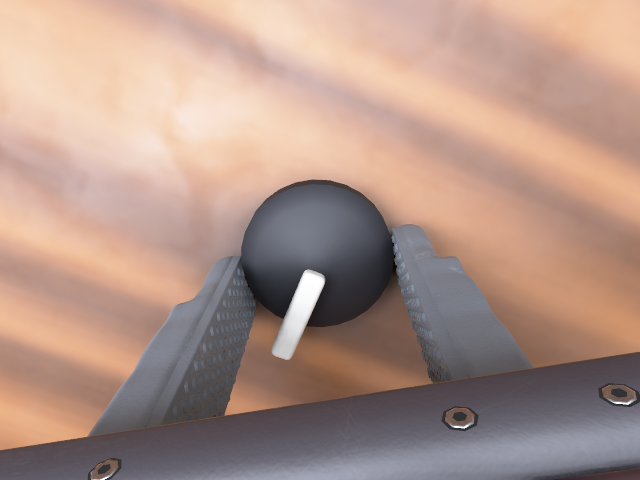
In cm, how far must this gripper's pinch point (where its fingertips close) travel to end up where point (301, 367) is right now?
4.7

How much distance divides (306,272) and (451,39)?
0.302 feet

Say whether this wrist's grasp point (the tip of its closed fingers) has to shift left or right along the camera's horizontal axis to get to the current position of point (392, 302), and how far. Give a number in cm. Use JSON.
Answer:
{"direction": "right", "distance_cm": 2.8}

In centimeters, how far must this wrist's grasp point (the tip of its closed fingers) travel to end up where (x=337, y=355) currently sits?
4.1

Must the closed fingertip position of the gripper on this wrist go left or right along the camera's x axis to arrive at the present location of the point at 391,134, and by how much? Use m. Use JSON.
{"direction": "right", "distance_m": 0.025}

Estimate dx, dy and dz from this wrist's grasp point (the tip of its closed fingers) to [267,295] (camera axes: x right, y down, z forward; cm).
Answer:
(-2.0, 0.9, -1.0)

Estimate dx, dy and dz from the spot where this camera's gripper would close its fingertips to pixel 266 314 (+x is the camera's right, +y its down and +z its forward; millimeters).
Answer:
(-22, 19, 11)

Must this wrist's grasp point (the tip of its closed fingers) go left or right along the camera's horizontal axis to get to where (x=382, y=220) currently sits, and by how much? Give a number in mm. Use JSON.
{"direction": "right", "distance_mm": 21}

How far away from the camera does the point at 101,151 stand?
17.5cm

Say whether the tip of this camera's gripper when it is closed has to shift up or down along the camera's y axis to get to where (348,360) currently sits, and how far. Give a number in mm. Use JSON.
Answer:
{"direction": "down", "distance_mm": 39}

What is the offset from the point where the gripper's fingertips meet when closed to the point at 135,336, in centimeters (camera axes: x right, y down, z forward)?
(-7.7, 2.8, 1.5)

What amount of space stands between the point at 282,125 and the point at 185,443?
0.403 feet

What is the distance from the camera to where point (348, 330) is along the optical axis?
19.8 cm

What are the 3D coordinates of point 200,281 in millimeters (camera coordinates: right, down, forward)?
(-47, 16, 191)

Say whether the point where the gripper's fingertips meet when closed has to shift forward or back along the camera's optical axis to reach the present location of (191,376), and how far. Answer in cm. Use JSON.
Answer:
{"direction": "back", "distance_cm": 7.1}

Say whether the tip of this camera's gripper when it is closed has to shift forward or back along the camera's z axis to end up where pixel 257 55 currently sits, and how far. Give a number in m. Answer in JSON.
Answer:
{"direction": "back", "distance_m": 0.021}

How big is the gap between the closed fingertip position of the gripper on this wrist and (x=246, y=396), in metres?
0.069

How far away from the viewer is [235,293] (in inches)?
6.39

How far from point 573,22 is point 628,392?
0.140m

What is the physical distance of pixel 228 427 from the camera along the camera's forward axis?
7.3 centimetres
